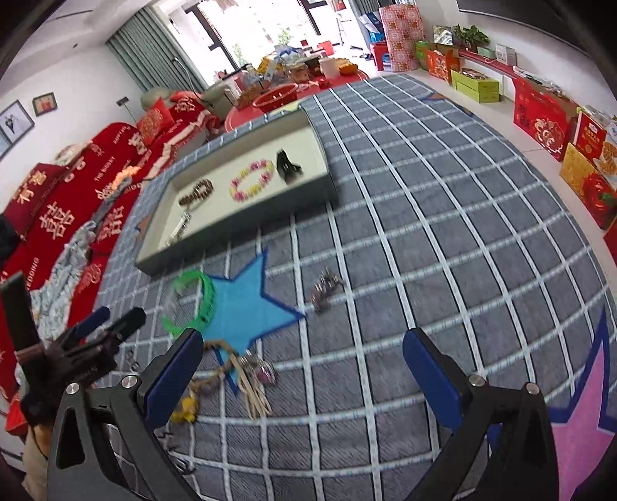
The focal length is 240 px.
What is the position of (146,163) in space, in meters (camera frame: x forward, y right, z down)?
(1.253, -1.052, -0.678)

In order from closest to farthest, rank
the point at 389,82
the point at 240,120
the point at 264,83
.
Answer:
1. the point at 389,82
2. the point at 240,120
3. the point at 264,83

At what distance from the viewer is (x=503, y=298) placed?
0.124 m

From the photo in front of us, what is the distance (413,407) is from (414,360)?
0.186ft

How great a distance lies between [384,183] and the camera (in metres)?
0.220

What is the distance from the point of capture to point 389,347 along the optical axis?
14.5 centimetres

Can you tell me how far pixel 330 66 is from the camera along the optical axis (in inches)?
30.37

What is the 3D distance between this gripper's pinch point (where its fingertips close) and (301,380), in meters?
0.055

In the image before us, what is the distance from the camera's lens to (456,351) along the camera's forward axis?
124 millimetres

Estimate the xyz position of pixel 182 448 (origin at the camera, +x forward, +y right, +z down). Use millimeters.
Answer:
(151, -112, 173)

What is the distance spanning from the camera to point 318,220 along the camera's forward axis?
0.228 metres

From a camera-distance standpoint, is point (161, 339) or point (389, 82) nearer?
point (161, 339)

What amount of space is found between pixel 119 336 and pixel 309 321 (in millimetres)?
158

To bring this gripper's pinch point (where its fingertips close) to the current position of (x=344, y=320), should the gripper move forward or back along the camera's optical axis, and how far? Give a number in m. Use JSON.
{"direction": "forward", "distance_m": 0.039}

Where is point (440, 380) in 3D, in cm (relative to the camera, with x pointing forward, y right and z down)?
(6.7, 5.0, 4.2)

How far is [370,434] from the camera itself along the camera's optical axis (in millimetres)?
118

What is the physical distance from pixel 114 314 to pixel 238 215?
30.1 centimetres

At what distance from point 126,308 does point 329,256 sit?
323mm

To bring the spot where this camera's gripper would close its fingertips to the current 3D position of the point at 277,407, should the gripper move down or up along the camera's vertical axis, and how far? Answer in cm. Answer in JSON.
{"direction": "down", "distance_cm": 6.9}

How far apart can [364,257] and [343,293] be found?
3.5 cm

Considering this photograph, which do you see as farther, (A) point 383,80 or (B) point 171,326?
(A) point 383,80

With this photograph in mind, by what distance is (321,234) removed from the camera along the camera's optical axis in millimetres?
217

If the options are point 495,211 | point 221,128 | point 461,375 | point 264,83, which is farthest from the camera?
point 221,128

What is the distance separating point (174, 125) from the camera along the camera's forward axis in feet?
5.115

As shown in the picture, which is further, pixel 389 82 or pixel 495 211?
pixel 389 82

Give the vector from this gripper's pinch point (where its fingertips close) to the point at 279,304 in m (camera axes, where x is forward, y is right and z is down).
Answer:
(0.067, -0.020, -0.002)

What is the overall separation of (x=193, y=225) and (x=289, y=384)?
0.836ft
